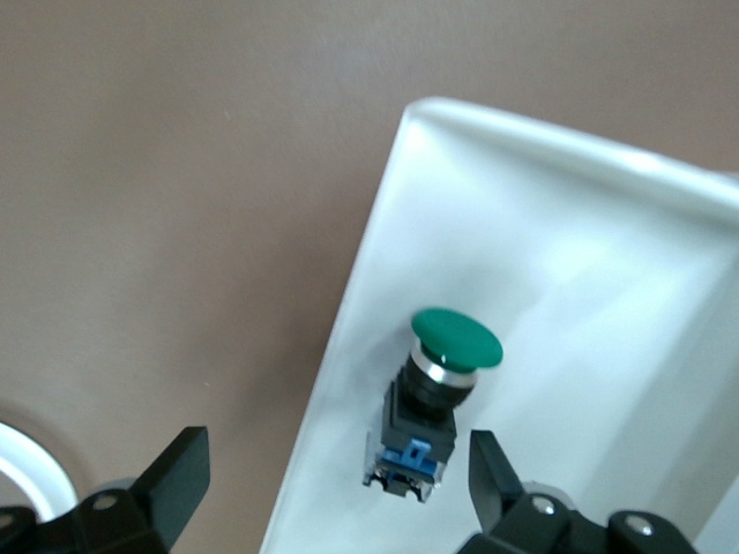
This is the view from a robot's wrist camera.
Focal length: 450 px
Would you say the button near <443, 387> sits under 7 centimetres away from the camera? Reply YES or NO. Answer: NO
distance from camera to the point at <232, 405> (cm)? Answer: 30.7
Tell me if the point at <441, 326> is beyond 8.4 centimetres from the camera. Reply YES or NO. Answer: YES
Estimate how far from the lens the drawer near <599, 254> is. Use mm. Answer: 204
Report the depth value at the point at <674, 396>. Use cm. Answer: 21.5
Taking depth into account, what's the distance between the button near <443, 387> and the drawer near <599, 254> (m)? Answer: 0.095
